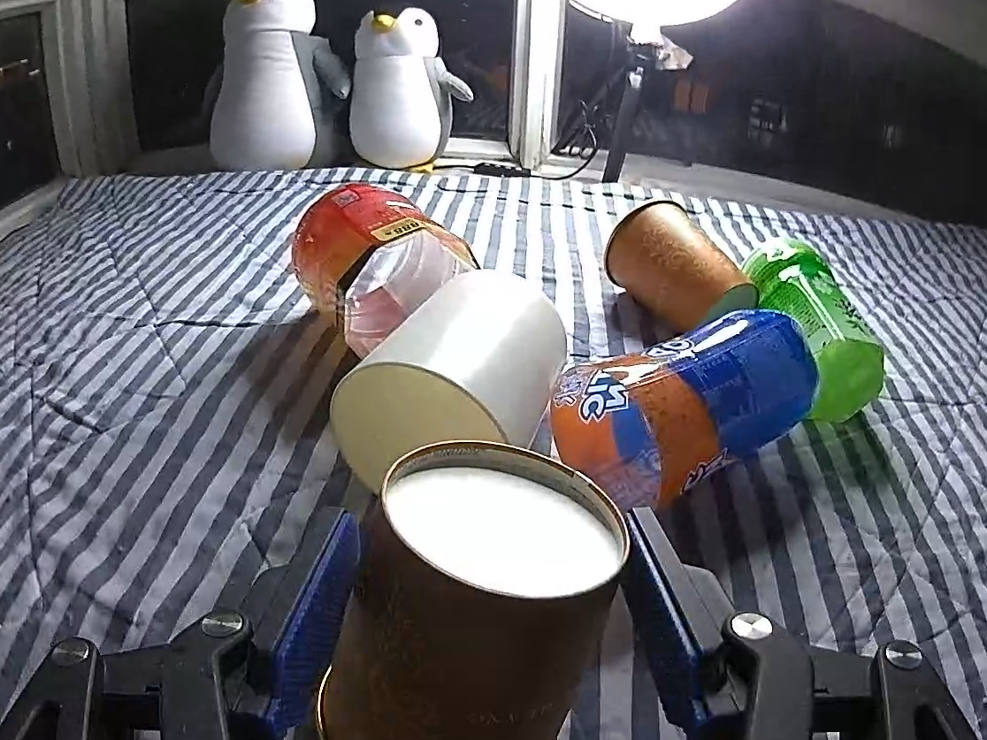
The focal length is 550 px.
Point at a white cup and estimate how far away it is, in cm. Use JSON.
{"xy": [456, 374], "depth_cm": 18.0}
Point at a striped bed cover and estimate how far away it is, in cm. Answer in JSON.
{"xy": [85, 400], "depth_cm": 26.3}
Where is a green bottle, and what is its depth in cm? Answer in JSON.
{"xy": [819, 321], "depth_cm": 25.4}
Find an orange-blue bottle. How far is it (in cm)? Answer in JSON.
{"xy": [695, 409], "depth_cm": 19.2}
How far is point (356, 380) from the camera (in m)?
0.190
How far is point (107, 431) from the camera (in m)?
0.244
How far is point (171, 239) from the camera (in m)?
0.456
